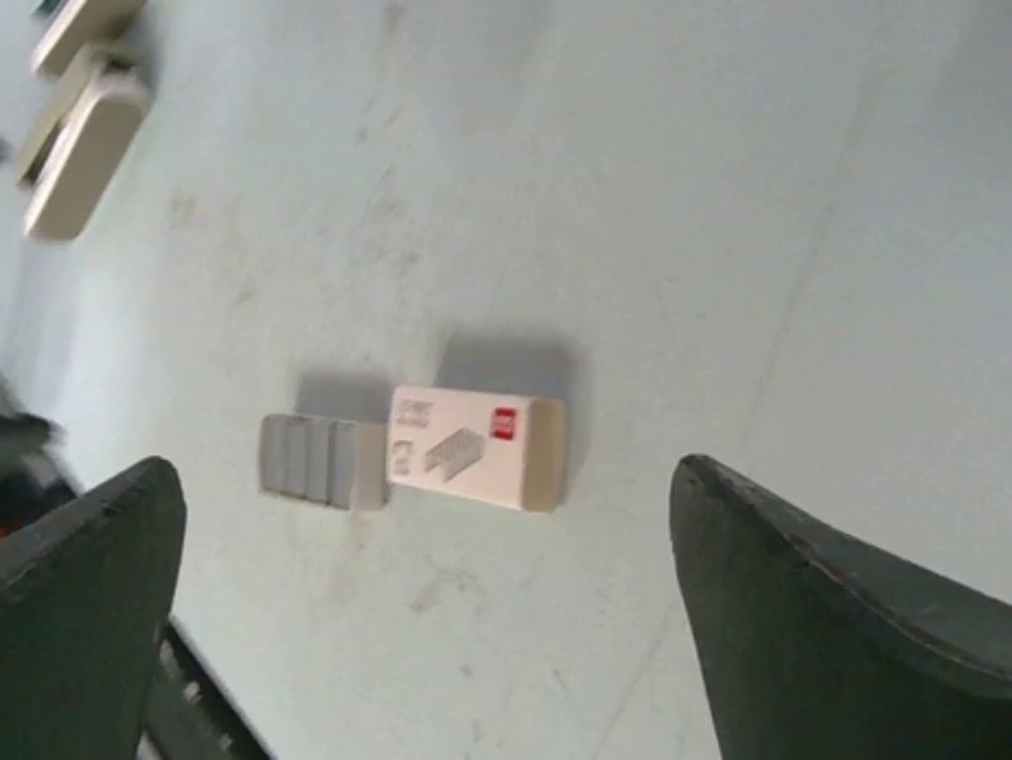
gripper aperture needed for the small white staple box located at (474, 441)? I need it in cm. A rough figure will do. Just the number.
3
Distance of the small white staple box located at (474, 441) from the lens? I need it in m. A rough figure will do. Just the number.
0.26
